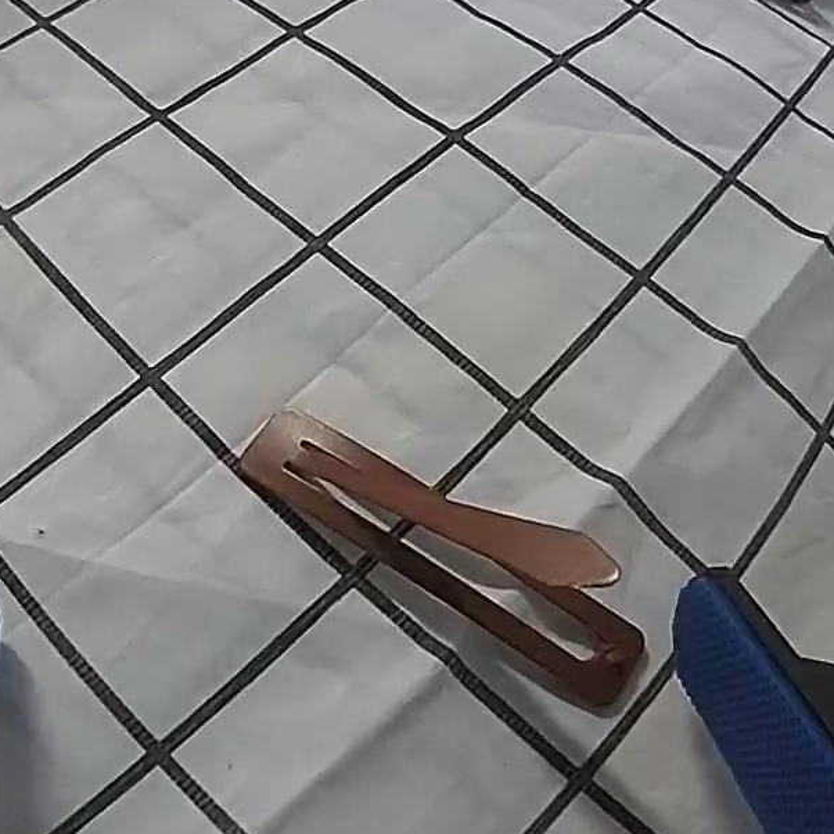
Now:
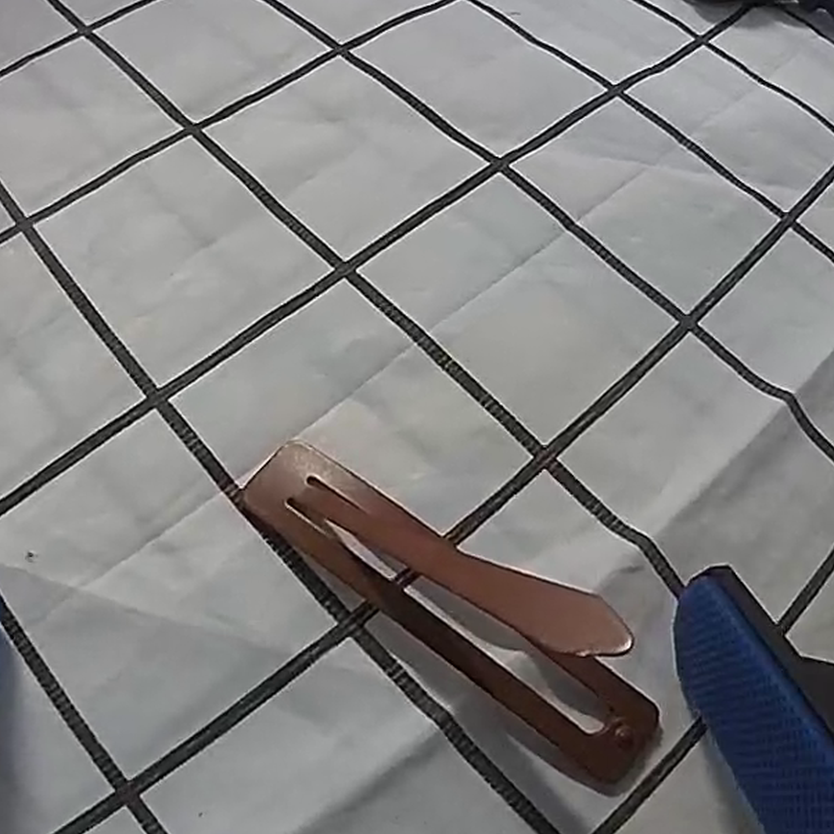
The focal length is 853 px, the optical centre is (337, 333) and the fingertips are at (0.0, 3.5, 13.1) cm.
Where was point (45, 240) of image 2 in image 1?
[25, 231]
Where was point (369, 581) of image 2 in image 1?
[367, 534]
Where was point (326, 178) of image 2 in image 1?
[291, 156]
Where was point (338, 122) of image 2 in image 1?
[298, 102]
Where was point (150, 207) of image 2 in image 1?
[123, 192]
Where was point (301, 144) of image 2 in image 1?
[264, 125]
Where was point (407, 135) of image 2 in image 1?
[365, 111]
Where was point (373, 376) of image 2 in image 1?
[353, 343]
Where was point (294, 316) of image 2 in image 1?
[273, 291]
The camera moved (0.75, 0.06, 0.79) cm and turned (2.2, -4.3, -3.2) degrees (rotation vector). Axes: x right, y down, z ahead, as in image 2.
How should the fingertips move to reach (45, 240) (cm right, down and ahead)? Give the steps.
Same point in image 1: (25, 231)
Lens distortion: large, but it has little effect on this depth
Corrected for the turn = (25, 231) rotated by (-2.2, 4.3, 3.2) degrees = (102, 251)
Parallax in x = 102 - 45 = 57 px
Pixels from centre = 102 - 337 = -235 px
Depth = (focal length * move right - pixels from centre * move ahead) / parallax = (853 * 0.75 - (-235) * 0.79) / 57 = (639.75 - (-185.65)) / 57 = 825.4 / 57 = 14.5 cm
Right of the camera: about -5.2 cm
Down from the camera: about -1.7 cm
From the fingertips = (right, down, depth) - fingertips = (-5.2, -1.7, 14.5) - (0.0, 3.5, 13.1) = (-5.2, -5.2, 1.4) cm
Between the fingers? no
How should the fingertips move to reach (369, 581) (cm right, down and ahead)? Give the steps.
Same point in image 1: (367, 534)
Lens distortion: small
Corrected for the turn = (367, 534) rotated by (-2.2, 4.3, 3.2) degrees = (420, 573)
Parallax in x = 420 - 369 = 51 px
Pixels from centre = 420 - 337 = 83 px
Depth = (focal length * move right - pixels from centre * move ahead) / parallax = (853 * 0.75 - 83 * 0.79) / 51 = (639.75 - 65.57) / 51 = 574.18 / 51 = 11.3 cm
Right of the camera = (x - centre x) * depth / focal length = (369 - 337) * 11.3 / 853 = 0.4 cm
Down from the camera = (y - centre y) * depth / focal length = (581 - 333) * 11.3 / 853 = 3.3 cm
From the fingertips = (right, down, depth) - fingertips = (0.4, 3.3, 11.3) - (0.0, 3.5, 13.1) = (0.4, -0.2, -1.8) cm
Between the fingers? yes
